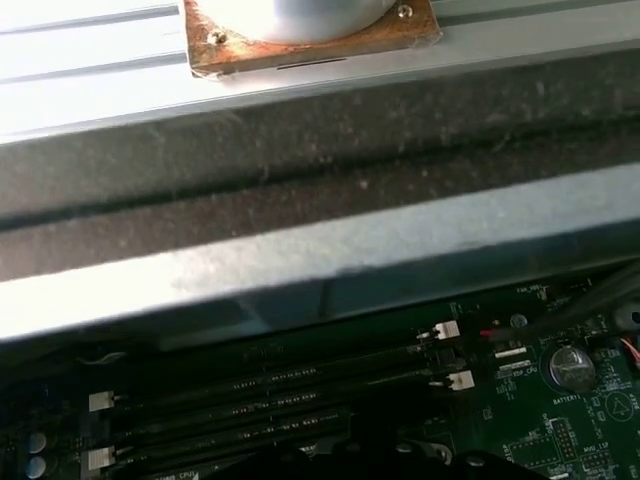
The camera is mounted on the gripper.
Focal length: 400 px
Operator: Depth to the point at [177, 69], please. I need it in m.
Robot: 0.244 m
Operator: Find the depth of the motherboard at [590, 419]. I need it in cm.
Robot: 17.3 cm
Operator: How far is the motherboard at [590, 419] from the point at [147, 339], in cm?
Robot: 19.3 cm
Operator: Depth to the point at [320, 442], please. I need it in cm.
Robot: 16.5 cm
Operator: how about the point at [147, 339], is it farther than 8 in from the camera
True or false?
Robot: false
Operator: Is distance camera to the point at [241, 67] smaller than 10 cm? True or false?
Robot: false
